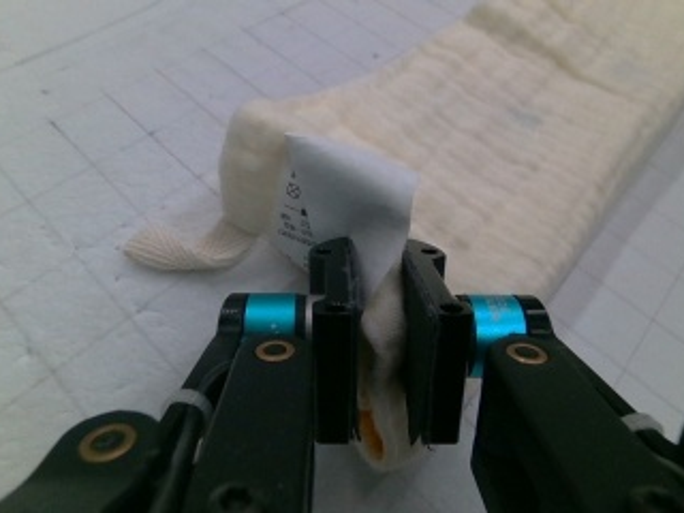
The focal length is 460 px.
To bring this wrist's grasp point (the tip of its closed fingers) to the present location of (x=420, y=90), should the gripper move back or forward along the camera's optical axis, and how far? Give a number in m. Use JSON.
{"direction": "forward", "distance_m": 0.025}

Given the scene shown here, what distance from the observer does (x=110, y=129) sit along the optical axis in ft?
0.462

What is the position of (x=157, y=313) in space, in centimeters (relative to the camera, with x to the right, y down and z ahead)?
(-4.5, 1.4, 11.1)

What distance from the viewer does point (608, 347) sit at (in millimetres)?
122

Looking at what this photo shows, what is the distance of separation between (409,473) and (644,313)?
0.271 ft

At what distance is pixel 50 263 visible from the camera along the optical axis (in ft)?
0.375

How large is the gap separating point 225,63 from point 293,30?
33 mm

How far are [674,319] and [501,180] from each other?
0.061m

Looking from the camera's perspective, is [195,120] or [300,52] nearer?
[195,120]

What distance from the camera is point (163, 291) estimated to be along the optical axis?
114mm

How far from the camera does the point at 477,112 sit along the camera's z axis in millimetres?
139

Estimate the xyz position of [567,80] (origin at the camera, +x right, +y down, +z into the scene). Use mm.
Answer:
(73, -57, 151)

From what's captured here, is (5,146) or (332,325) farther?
(5,146)

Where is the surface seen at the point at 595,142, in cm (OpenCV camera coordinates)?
(7.4, -3.3, 13.7)

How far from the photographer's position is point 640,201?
0.498ft

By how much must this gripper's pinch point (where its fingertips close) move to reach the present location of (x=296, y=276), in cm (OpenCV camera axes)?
(-1.8, -0.1, 0.6)

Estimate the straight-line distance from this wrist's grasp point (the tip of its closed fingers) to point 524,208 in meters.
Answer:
0.045

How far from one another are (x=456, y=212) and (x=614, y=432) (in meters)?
0.071

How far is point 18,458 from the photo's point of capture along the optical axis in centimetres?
9.1

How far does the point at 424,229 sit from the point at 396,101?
0.044 metres

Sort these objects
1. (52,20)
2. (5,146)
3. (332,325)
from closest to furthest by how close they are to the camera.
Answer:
(332,325) < (5,146) < (52,20)

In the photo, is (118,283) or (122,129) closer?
(118,283)

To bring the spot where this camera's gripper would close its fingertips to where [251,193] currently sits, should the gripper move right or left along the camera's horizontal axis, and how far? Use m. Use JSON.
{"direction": "left", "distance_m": 0.027}

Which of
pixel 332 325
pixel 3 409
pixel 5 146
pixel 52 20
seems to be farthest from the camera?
pixel 52 20

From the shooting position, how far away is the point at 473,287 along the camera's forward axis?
94mm

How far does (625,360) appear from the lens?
0.120 meters

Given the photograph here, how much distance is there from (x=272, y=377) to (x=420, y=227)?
63mm
